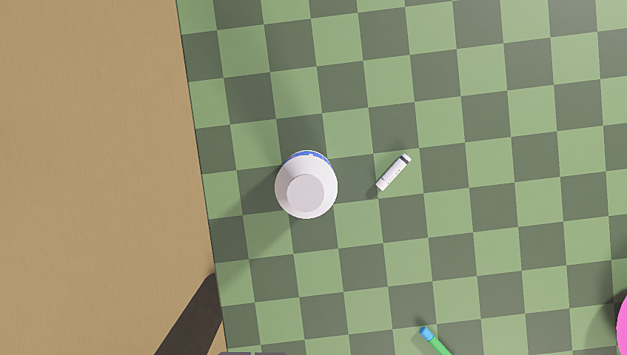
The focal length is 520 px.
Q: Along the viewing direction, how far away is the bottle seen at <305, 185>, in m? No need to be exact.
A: About 0.4 meters.
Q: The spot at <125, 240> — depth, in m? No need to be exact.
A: Maybe 1.4 meters.
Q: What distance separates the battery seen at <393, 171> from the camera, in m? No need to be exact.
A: Estimated at 0.5 meters.
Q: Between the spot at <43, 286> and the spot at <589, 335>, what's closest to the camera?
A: I'd say the spot at <589, 335>.
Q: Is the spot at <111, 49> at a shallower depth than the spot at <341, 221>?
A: no
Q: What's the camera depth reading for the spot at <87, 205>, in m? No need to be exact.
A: Maybe 1.4 meters.
